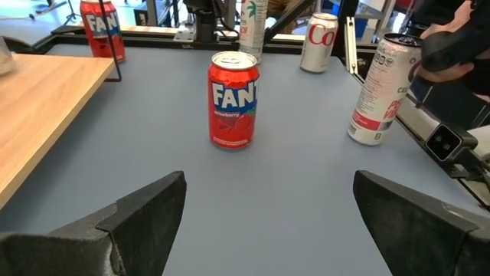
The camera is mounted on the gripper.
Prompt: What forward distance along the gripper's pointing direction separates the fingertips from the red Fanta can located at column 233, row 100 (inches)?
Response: 8.7 inches in the pointing direction.

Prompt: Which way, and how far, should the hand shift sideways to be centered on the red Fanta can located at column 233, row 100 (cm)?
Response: Maybe 2.8 centimetres to the left.

